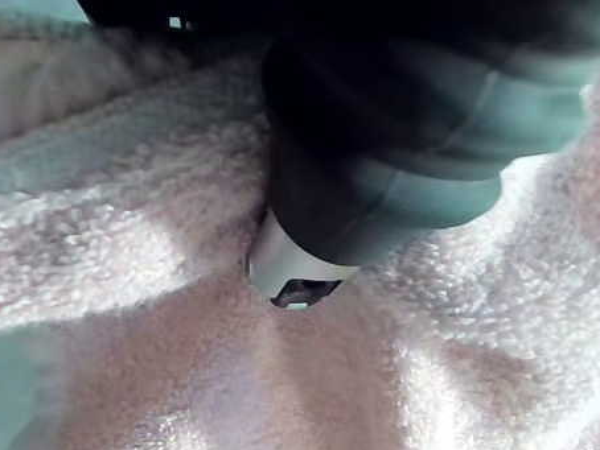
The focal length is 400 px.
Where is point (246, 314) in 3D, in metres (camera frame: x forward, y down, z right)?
(0.118, 0.026, -0.015)

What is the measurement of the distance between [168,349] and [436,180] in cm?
8.9

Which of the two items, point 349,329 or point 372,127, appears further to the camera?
point 349,329

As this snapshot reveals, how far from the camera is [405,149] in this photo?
2.46 inches

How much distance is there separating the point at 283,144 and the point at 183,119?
32 millimetres

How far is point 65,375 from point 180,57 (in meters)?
0.10

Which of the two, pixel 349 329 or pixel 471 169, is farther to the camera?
pixel 349 329

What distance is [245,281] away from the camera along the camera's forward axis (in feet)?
0.38

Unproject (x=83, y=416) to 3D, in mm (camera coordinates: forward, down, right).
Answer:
(117, 53, -60)

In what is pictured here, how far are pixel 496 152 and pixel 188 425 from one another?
10.5 centimetres

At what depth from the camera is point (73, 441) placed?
0.380 ft

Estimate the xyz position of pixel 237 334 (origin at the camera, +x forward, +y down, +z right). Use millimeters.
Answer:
(118, 31, -18)

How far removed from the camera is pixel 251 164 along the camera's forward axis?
0.298 ft

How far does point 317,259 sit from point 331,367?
0.05 metres

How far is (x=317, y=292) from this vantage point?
9.7 cm

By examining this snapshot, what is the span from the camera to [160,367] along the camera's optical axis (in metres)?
0.12

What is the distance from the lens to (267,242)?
0.287 ft

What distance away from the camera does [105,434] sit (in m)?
0.12

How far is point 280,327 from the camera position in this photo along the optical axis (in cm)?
11.8

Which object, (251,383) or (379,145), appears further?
(251,383)
